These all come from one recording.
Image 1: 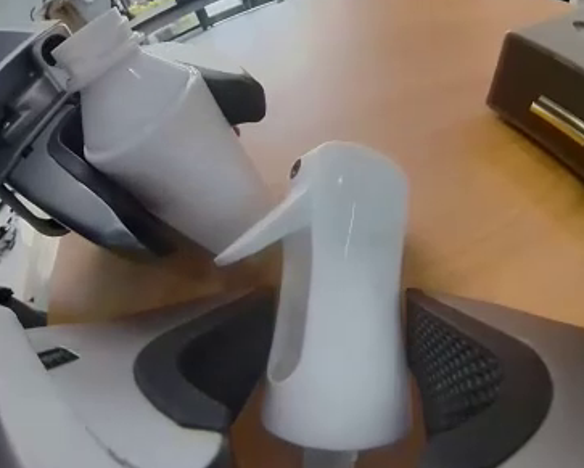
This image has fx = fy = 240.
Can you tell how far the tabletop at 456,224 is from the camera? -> 131 mm
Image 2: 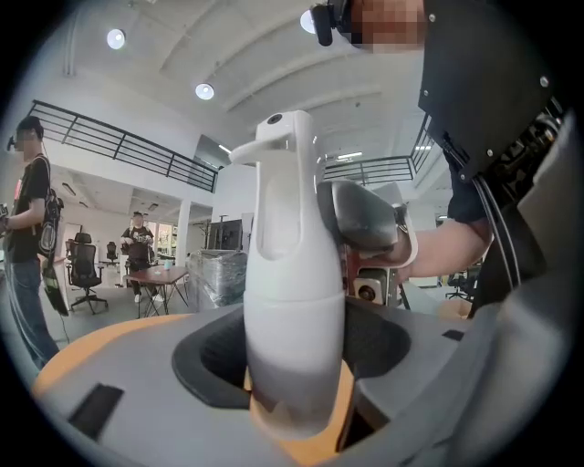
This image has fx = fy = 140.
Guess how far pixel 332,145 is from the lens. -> 6685 mm
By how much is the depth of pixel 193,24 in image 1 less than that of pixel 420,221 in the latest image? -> 1233 mm
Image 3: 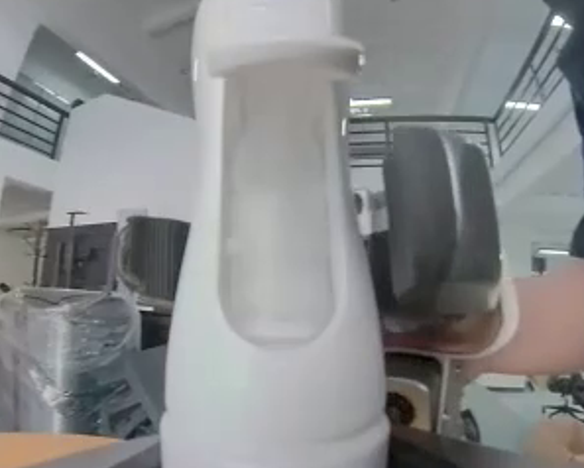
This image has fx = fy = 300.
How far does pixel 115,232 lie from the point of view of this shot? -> 3046 mm
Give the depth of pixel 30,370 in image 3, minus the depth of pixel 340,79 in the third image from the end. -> 819 mm
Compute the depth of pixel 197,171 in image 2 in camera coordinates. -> 4322 mm
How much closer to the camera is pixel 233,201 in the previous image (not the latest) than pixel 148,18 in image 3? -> 1251 mm
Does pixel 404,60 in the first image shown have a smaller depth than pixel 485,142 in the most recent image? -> Yes
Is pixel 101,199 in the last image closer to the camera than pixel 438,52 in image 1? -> No
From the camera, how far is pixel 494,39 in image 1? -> 188 mm
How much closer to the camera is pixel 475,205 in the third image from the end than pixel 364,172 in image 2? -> 4176 mm
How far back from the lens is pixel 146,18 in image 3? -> 5511 mm
